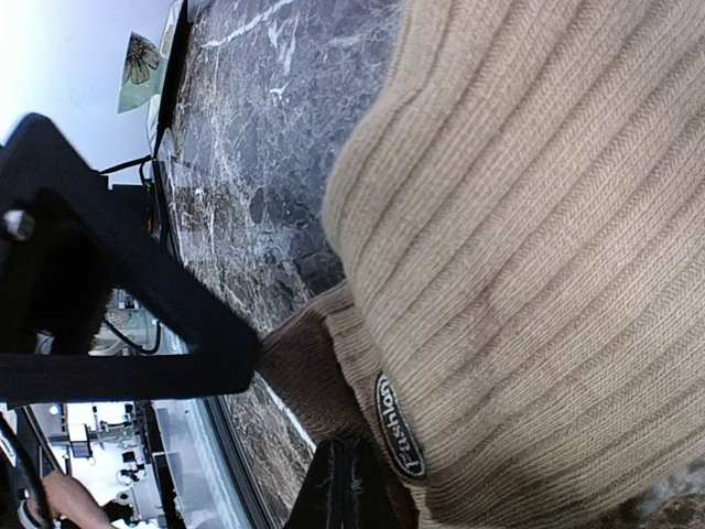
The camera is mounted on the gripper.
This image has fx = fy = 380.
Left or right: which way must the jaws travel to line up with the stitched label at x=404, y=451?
right
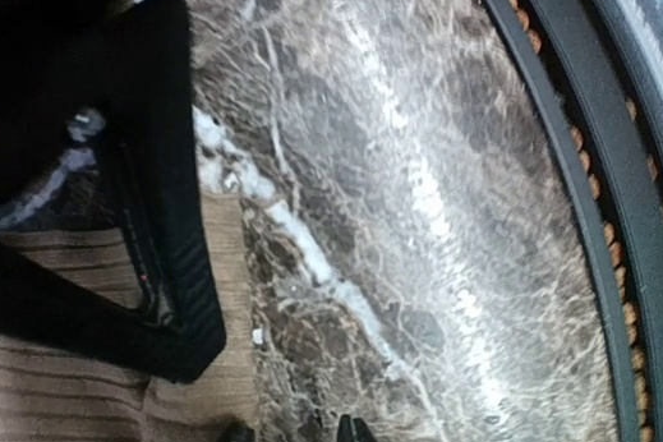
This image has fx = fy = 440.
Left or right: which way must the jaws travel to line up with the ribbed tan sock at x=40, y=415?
left
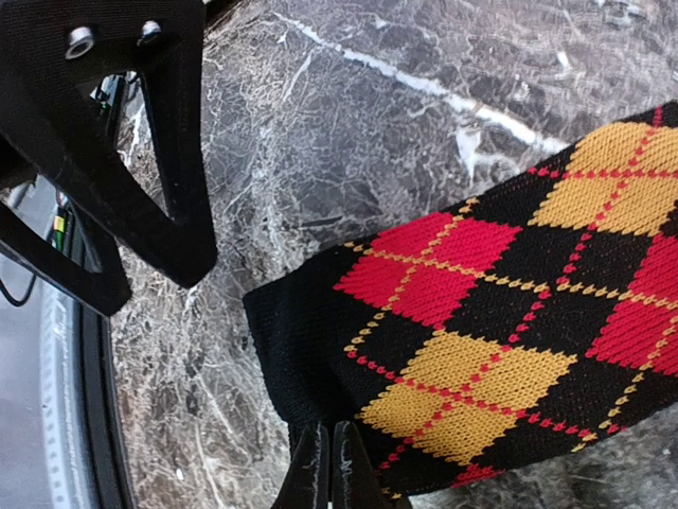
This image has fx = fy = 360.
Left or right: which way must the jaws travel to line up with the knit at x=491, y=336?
right
